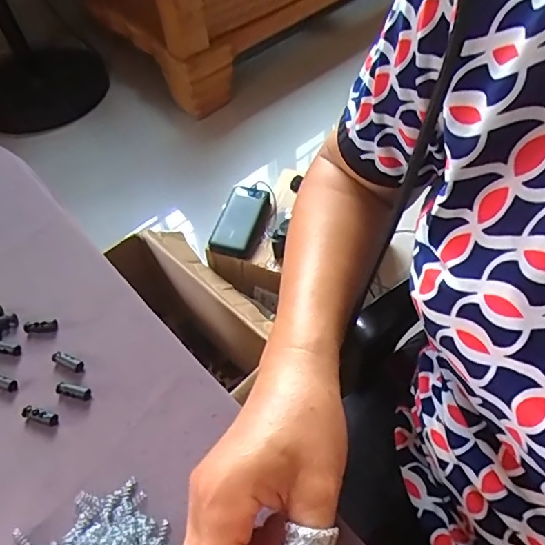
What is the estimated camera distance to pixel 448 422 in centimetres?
30.7

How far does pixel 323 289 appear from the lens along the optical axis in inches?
11.97

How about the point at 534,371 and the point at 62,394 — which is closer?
the point at 534,371

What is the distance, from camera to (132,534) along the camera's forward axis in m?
0.288

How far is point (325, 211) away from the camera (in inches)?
13.83

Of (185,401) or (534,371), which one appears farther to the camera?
(185,401)

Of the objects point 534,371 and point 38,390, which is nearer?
point 534,371

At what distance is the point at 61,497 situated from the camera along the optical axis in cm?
31.2

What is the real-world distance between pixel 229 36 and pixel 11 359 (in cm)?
144.2

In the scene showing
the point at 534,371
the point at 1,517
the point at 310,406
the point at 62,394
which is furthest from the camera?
the point at 62,394

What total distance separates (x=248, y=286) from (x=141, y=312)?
20.28 inches

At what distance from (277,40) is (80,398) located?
165.8 cm

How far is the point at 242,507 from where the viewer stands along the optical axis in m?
0.213

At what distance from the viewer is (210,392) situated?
349 millimetres

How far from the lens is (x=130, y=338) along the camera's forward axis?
0.386m

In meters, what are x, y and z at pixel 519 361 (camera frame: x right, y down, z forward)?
(0.111, 0.040, 0.221)

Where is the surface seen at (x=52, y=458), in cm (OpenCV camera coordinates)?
(-14.8, 12.5, 32.9)

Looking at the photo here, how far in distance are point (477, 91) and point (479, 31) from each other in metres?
0.025

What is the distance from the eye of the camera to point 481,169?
0.225m

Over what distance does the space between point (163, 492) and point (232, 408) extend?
6.8cm

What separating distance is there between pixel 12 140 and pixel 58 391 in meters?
1.334

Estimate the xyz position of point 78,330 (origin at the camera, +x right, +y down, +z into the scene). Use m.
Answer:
(-0.157, 0.047, 0.396)

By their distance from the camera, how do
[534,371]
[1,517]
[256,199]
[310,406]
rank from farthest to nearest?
[256,199], [1,517], [310,406], [534,371]
